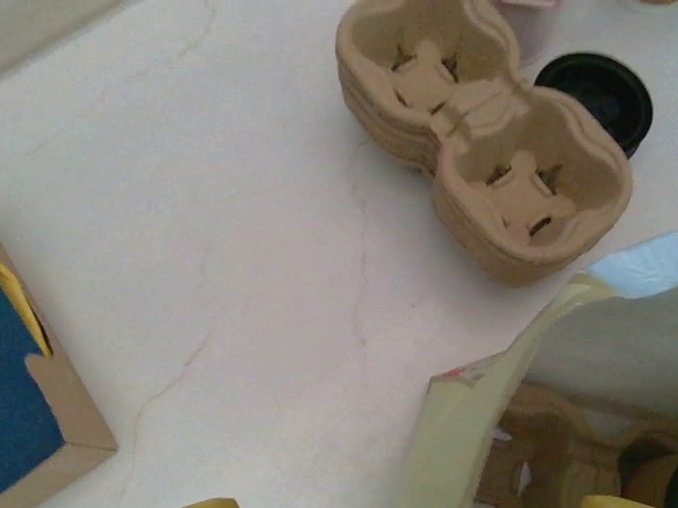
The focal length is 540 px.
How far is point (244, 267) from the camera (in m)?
0.388
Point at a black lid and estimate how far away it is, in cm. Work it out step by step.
Position in the image: (598, 81)
Opposite edges: (558, 57), (648, 128)
Size in pixels = sqrt((648 - 558)**2 + (128 - 57)**2) = 115 px
Real size ~ 8.5 cm
Distance = focal length * real size / size in pixels = 540 * 8.5 / 115 = 39.9 cm
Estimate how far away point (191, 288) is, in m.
0.382
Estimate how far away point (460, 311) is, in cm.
38.4
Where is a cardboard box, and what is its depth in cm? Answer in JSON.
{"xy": [36, 435], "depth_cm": 29.7}
